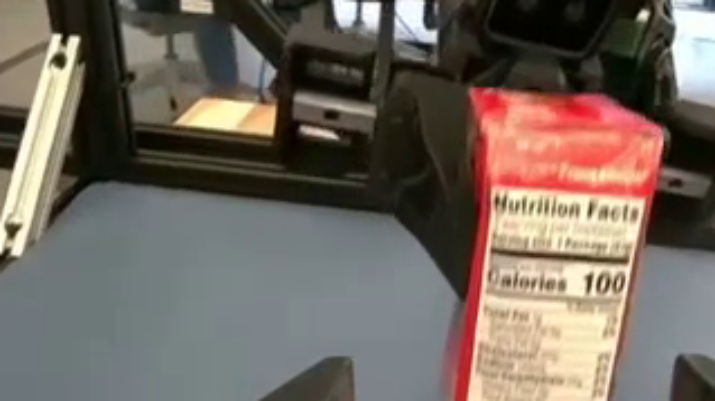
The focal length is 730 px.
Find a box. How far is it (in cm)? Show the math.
Position in the image: (568, 151)
Opposite edges: (463, 315), (624, 328)
Apparent size = √((624 − 463)² + (328 − 315)²) = 162 px
True size ≈ 3.7 cm
Depth = focal length × true size ÷ apparent size = 730 × 3.7 ÷ 162 = 16.7 cm
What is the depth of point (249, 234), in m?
0.496
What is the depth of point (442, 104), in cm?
25.0
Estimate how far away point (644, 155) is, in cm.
15.6
